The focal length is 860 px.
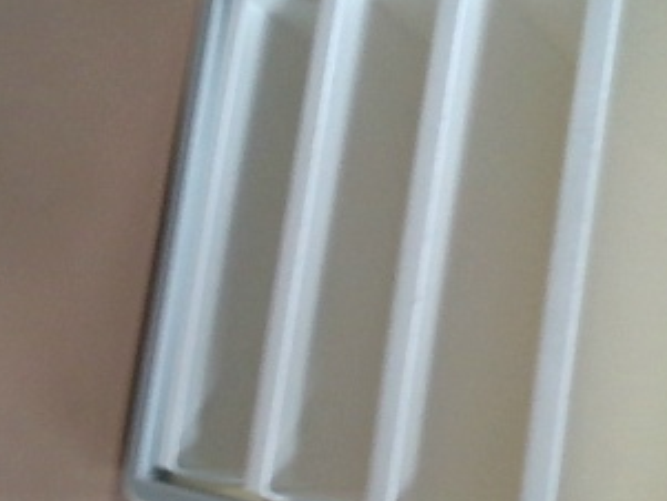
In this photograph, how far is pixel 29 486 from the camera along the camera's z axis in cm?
39.4

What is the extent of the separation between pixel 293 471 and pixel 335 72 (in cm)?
18.7

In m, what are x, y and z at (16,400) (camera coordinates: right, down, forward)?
(-0.144, 0.068, 0.388)

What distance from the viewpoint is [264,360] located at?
393 mm

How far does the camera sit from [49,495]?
0.403 meters

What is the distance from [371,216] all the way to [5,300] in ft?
0.552

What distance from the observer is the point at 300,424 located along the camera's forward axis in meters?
0.400

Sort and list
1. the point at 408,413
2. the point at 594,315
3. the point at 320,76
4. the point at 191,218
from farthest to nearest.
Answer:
the point at 191,218 > the point at 320,76 > the point at 408,413 > the point at 594,315

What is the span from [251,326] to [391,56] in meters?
0.148

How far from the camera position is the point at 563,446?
307 millimetres

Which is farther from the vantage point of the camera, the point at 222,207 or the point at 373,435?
the point at 222,207

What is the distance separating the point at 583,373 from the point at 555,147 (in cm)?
9.7

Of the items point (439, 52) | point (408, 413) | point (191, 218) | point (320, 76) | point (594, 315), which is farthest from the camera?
point (191, 218)

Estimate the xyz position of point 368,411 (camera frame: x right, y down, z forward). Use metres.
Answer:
(0.016, 0.071, 0.375)

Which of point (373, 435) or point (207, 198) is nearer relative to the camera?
point (373, 435)

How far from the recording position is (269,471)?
38.2 cm

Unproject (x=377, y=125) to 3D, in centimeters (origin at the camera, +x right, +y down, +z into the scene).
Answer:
(2.1, -5.8, 41.4)

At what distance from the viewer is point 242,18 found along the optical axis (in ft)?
1.502

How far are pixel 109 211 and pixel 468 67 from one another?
0.184 meters

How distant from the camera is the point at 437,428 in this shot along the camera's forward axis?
348 mm

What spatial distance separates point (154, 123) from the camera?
0.446m

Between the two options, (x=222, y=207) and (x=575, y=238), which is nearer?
(x=575, y=238)

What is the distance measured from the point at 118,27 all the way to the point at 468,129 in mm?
178
